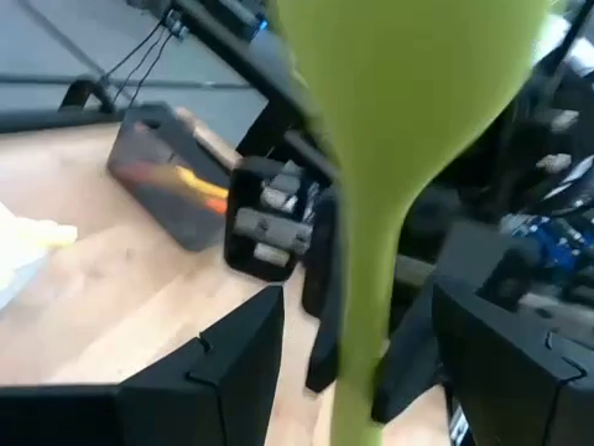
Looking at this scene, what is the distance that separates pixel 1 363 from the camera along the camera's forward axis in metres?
0.30

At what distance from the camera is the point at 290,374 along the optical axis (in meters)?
0.48

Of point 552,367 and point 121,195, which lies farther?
point 121,195

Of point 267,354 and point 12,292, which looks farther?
point 12,292

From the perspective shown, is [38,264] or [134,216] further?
[134,216]

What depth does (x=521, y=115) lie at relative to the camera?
0.496 ft

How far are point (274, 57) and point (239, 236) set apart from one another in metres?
1.04

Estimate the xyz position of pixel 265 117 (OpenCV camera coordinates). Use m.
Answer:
(-0.078, -0.265, 1.010)

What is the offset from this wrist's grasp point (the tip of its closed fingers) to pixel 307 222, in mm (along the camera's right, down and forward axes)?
(-11, -20, 77)

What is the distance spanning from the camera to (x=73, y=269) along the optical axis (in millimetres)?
399

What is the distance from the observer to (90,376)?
0.33 meters

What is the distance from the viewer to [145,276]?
451 millimetres

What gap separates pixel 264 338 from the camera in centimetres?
8.3

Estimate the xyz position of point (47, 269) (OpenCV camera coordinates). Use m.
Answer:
(-0.231, 0.043, 0.381)

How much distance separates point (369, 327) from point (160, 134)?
58.2 centimetres

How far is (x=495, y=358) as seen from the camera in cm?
7.2

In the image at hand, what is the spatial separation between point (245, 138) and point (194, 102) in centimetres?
239.0

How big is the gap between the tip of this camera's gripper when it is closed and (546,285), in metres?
0.09

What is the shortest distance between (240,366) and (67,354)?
1.088ft

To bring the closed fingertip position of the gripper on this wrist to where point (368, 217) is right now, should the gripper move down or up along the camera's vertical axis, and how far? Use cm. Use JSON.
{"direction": "up", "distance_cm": 2.1}

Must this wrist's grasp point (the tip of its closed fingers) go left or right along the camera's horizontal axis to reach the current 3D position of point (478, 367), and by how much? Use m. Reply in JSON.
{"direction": "right", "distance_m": 0.021}

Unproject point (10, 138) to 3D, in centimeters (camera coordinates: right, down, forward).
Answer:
(-32.7, -9.7, 47.1)

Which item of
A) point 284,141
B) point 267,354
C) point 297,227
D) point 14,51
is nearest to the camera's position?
point 267,354

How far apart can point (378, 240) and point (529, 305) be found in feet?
0.29

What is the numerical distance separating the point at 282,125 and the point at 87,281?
68.9 centimetres

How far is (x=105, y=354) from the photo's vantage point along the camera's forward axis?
1.166 ft

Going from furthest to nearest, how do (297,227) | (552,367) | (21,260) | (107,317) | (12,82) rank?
(12,82) → (107,317) → (21,260) → (297,227) → (552,367)
